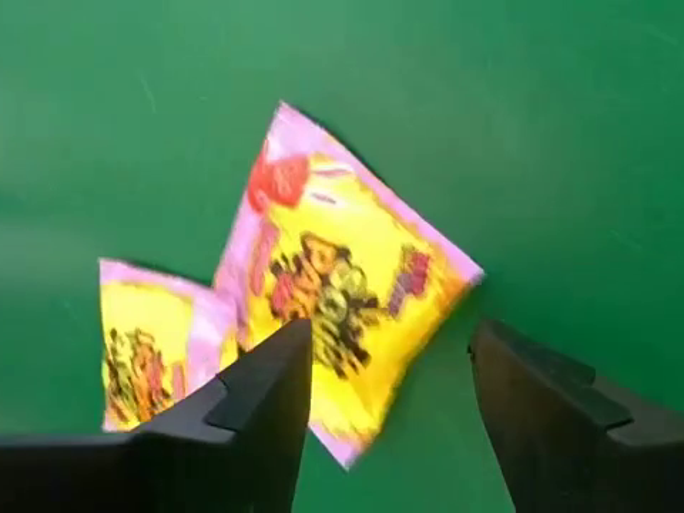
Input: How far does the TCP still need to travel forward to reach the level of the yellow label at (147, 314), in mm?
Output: The yellow label at (147, 314): 64 mm.
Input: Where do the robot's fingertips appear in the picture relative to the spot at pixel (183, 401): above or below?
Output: The robot's fingertips appear above the spot at pixel (183, 401) in the picture.
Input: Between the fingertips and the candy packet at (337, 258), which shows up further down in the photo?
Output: In the photo, the fingertips appear further down.
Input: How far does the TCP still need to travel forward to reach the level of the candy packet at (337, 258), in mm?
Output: The candy packet at (337, 258): 27 mm.
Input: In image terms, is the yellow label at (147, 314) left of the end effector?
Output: yep
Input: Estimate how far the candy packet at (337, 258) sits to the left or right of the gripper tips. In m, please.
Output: Approximately 0.015 m to the left.
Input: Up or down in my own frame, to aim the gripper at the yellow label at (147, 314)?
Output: The gripper should go down.
